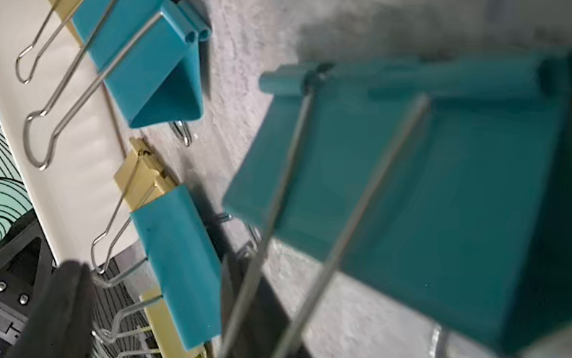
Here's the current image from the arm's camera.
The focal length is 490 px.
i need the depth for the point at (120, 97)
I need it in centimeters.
Approx. 13.1 cm.
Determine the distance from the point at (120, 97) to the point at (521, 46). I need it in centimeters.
Approx. 10.1 cm.
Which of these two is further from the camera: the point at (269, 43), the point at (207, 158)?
The point at (207, 158).
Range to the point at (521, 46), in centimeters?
Approx. 5.9 cm.
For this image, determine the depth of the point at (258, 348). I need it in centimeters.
Approx. 7.1 cm.
